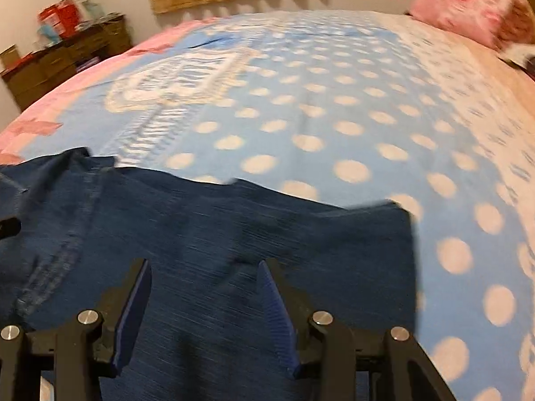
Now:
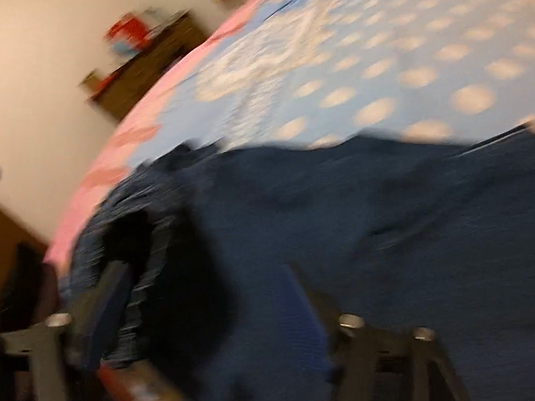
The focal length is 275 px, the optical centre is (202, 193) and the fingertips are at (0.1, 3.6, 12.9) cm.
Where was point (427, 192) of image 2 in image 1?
[289, 238]
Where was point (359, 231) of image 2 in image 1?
[225, 258]
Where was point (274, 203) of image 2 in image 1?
[153, 221]
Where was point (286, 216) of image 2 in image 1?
[161, 236]
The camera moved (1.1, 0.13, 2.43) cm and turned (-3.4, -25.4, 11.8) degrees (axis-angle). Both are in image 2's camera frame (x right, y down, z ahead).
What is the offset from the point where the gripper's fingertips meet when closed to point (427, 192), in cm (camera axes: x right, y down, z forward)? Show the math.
Match in image 1: (289, 238)
Lens distortion: too large to triangulate
Depth by eye ≈ 11.3 cm
Right of the camera ≈ 12.4 cm
Down from the camera ≈ 0.0 cm
From the fingertips = (right, down, depth) - fingertips = (12.4, 0.0, 11.3) - (0.1, 3.6, 12.9) = (12.3, -3.6, -1.6) cm
Between the fingers? no
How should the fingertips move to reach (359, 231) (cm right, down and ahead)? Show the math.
Match in image 1: (225, 258)
Lens distortion: too large to triangulate
Depth by eye ≈ 13.3 cm
Right of the camera ≈ 8.7 cm
Down from the camera ≈ 2.1 cm
From the fingertips = (right, down, depth) - fingertips = (8.7, 2.1, 13.3) - (0.1, 3.6, 12.9) = (8.6, -1.5, 0.4) cm
Between the fingers? no
